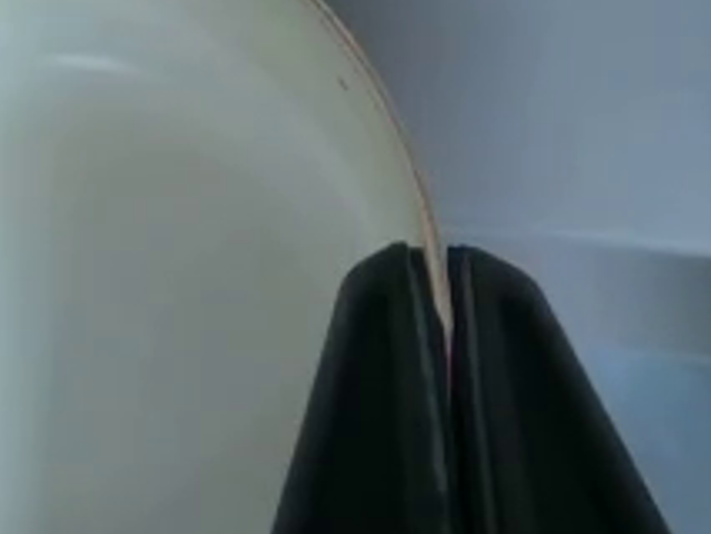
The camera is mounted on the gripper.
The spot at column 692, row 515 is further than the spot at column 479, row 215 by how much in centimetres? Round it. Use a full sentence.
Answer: The additional distance from the camera to the spot at column 692, row 515, beyond the spot at column 479, row 215, is 33 centimeters.
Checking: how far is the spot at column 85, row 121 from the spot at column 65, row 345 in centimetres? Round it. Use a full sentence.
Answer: From the spot at column 85, row 121 to the spot at column 65, row 345 it is 3 centimeters.
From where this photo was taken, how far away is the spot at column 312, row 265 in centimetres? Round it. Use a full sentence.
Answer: The spot at column 312, row 265 lies at roughly 15 centimeters from the camera.
